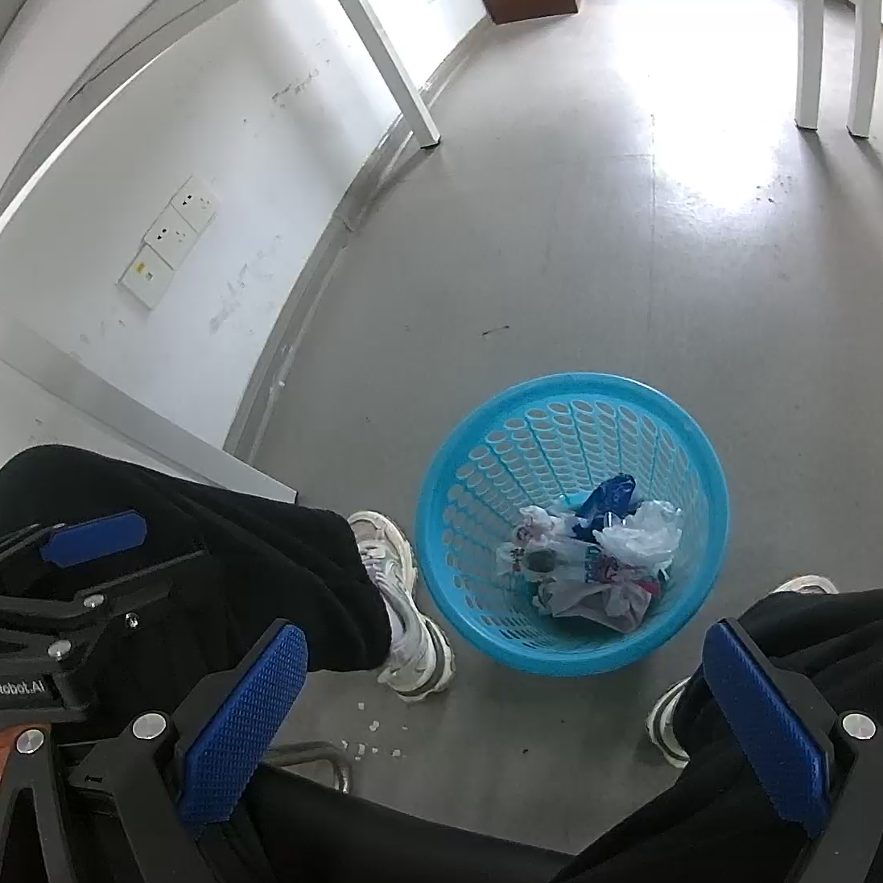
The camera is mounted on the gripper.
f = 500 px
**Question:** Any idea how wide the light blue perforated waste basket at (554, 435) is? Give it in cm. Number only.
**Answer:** 27.1

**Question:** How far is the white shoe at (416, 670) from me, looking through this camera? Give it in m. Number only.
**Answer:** 0.587

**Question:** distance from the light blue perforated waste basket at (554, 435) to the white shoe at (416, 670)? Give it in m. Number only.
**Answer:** 0.334

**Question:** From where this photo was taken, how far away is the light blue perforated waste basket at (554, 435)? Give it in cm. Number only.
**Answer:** 52.5

